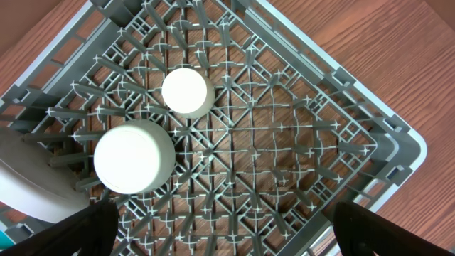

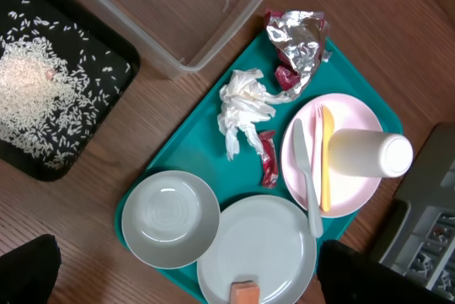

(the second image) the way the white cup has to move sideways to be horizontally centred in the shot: left.
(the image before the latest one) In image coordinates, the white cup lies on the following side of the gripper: left.
